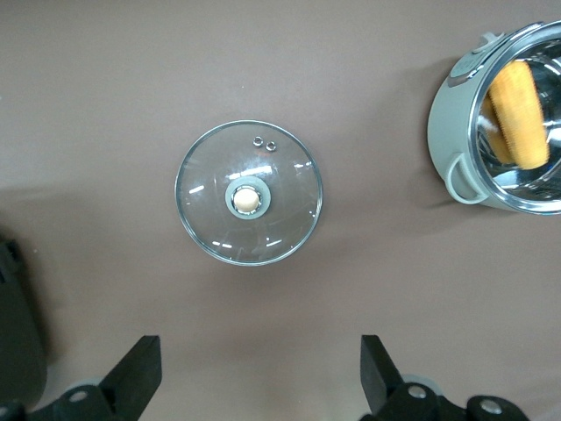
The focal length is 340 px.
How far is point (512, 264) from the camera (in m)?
0.595
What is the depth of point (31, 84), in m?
0.511
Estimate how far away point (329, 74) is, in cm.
52.4
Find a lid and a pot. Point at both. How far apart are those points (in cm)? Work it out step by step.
Lid: at (250, 192), depth ~ 50.5 cm
Pot: at (447, 132), depth ~ 46.5 cm
Gap in the image plane ~ 28.7 cm
Depth gap = 50.5 - 46.5 = 4.0 cm
Distance = sqrt(gap in the image plane**2 + depth gap**2) = sqrt(28.7**2 + 4.0**2) = 29.0 cm
